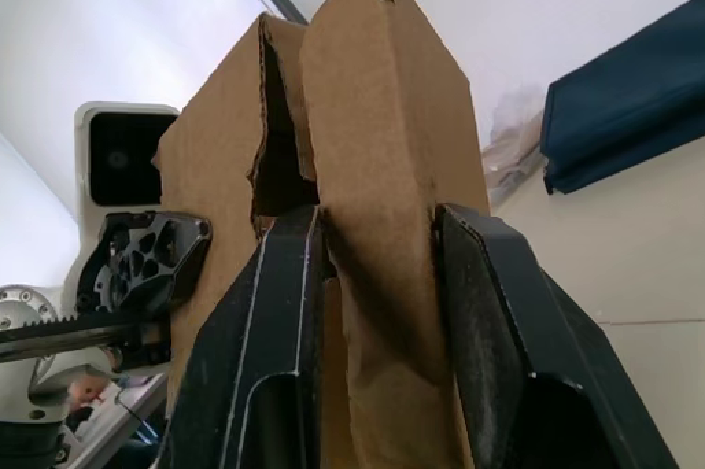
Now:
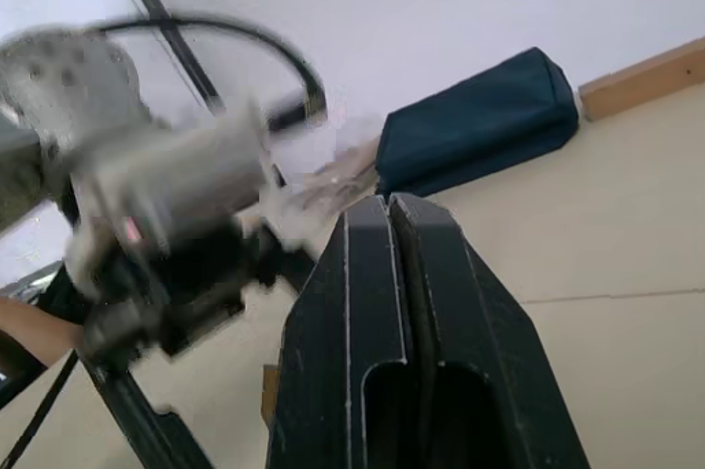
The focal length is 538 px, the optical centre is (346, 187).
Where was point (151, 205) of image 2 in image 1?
moved
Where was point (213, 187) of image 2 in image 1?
hidden
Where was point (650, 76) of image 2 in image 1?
out of view
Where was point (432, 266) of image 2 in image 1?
on the gripper
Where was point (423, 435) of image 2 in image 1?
on the gripper
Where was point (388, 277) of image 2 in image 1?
on the gripper
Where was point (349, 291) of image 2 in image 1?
on the gripper
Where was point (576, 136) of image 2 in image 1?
out of view
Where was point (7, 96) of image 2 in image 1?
moved
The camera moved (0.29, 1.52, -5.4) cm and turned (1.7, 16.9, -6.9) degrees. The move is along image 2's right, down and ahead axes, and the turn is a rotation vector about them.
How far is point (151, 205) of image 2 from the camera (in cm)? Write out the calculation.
Match in image 1: it moved, so can't triangulate
Depth ~ 16.2 cm
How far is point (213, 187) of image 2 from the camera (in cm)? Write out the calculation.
Match in image 1: hidden, so can't triangulate
Depth ~ 15.9 cm
